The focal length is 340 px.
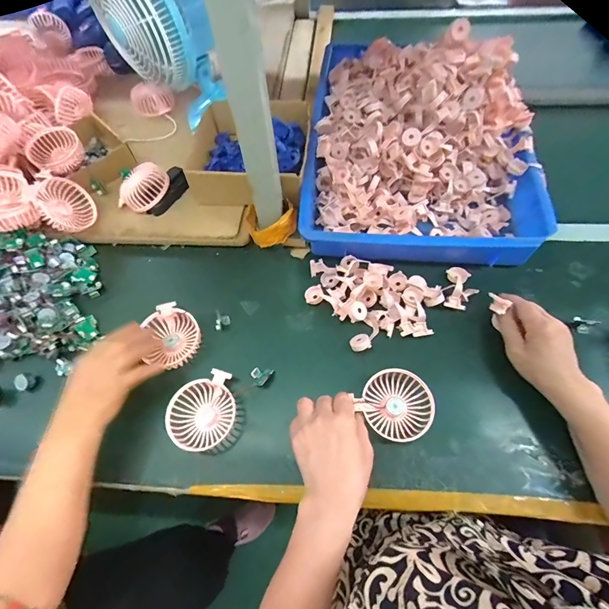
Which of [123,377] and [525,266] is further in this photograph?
[525,266]

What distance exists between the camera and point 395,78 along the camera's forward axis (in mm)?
613

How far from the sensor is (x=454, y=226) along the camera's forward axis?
1.840 feet

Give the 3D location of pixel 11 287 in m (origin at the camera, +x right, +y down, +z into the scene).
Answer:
(-0.455, -0.027, 0.529)

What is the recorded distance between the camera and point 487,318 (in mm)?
485

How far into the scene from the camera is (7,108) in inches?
24.33

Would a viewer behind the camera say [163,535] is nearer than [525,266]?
No

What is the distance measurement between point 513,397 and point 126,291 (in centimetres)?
61.1

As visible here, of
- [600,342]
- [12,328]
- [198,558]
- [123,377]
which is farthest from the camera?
[198,558]

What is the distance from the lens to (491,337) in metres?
0.473

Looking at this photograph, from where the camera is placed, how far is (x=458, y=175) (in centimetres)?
56.3

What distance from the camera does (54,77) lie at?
721 millimetres

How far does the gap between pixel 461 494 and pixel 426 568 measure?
0.176 meters

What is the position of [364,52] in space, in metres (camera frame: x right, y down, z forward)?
(0.126, -0.525, 0.709)

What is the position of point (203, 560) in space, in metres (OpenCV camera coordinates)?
(-0.211, 0.536, 0.713)

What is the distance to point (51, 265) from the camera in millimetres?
563

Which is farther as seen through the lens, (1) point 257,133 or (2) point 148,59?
(2) point 148,59

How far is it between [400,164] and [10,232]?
2.136 ft

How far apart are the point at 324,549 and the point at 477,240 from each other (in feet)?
1.406

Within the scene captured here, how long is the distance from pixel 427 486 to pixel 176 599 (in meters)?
0.538

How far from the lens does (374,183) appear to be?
1.802 ft

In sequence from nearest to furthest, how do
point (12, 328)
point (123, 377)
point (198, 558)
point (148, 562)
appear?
point (123, 377)
point (12, 328)
point (148, 562)
point (198, 558)

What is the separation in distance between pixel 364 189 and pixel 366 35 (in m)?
0.792
